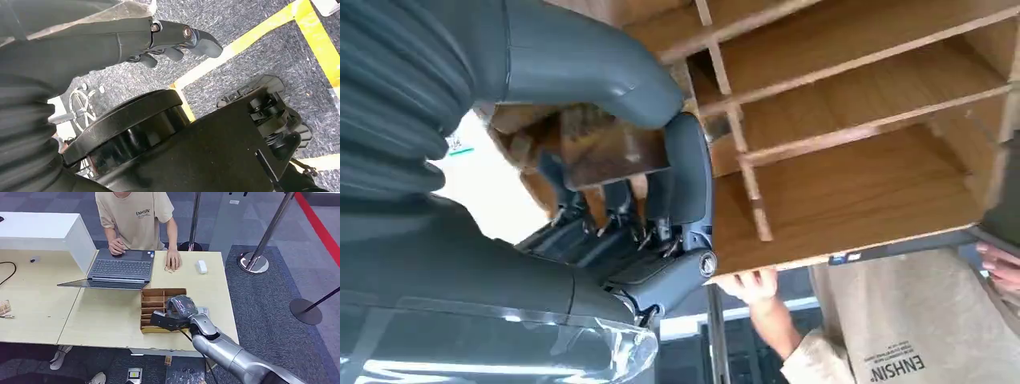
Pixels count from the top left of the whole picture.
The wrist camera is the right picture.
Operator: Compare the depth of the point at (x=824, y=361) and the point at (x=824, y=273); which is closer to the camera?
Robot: point at (x=824, y=361)
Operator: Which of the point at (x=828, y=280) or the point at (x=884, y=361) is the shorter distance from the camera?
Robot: point at (x=884, y=361)
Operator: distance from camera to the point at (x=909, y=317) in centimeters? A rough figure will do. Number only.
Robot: 65
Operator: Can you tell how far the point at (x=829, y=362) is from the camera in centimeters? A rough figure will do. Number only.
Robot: 65
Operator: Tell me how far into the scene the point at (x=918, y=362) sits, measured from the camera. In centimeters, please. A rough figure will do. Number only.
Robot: 62
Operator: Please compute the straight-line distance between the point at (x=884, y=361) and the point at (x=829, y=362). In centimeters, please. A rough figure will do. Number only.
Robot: 10
